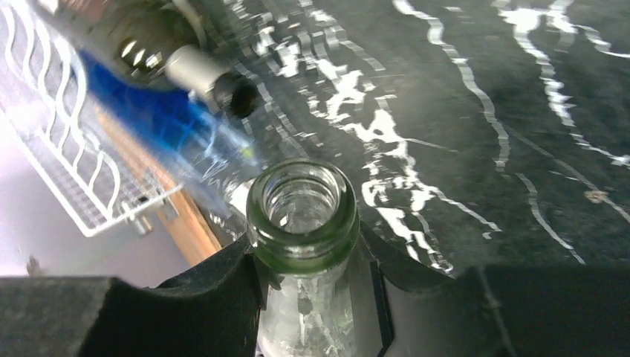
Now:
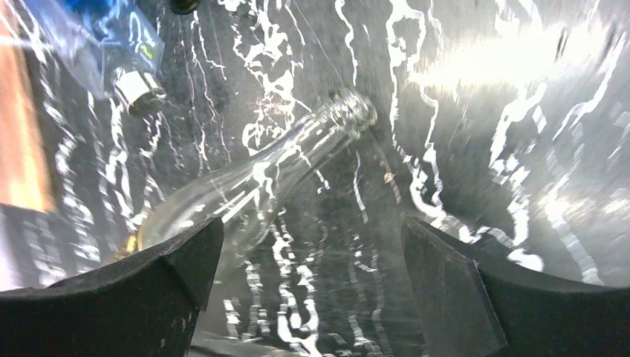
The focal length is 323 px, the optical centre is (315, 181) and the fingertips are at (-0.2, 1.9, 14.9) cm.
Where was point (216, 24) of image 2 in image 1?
[287, 95]
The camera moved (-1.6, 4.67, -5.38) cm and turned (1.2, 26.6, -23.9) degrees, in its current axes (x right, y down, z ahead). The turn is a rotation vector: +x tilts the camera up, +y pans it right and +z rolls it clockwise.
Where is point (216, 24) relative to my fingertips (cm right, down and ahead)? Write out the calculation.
In image 1: (287, 95)
Lens distortion: small
With the camera's turn undone = (287, 95) rotated by (-1.2, -26.6, 23.9) degrees = (167, 53)
Shift in x = 167 - 216 = -49 px
Pixels from centre = 167 - 315 = -148 px
Depth = (focal length · move right - pixels from centre · move ahead) / shift = (323 · (-1.6) - (-148) · (-5.38)) / (-49) = (-516.8 - 796.24) / (-49) = -1313.04 / (-49) = 26.8 cm
Right of the camera ≈ -8.3 cm
Down from the camera ≈ -13.1 cm
From the fingertips = (right, down, depth) - fingertips = (-8.3, -13.1, 26.8) - (-0.2, 1.9, 14.9) = (-8.1, -15.0, 11.9) cm
Is that point where the fingertips would close? no
